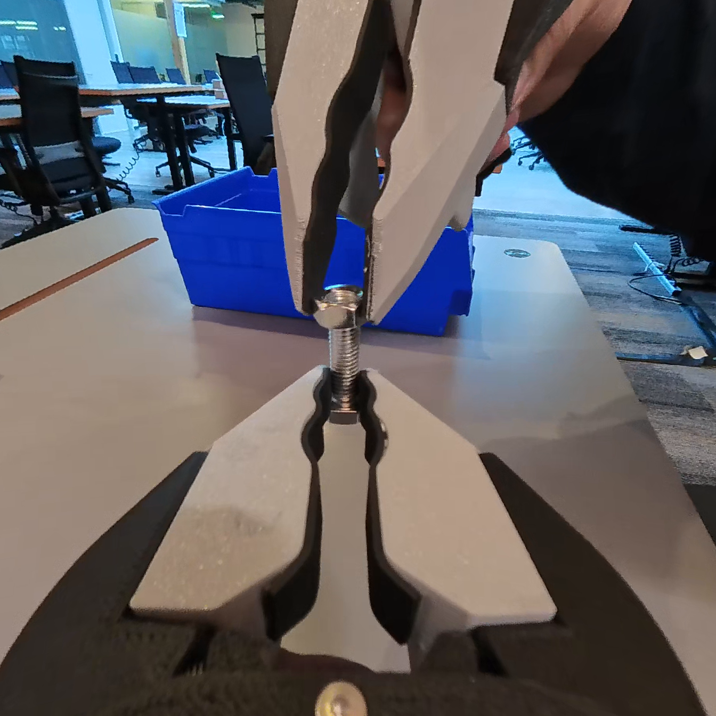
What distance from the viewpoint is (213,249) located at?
414mm

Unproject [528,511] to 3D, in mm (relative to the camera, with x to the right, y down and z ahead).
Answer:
(32, 29, 79)

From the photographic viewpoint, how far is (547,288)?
535 millimetres

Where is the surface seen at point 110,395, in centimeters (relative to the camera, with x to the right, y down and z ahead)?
(-18.9, 3.0, 32.0)

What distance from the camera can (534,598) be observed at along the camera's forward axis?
6.2 centimetres

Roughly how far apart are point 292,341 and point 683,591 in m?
0.325

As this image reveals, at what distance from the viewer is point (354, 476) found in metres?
0.258

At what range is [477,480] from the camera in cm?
8.6

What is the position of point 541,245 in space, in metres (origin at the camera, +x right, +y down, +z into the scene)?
(0.274, -0.162, 0.680)

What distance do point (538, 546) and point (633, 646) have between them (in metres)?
0.018

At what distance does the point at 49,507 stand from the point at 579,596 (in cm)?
27.1

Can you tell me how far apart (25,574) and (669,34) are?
0.381m

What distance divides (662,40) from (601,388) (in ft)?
0.743

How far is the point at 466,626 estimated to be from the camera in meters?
0.059

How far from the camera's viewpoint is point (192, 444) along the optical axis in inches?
10.95

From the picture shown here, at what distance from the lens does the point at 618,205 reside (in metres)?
0.270

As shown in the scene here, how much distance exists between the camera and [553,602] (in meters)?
0.062
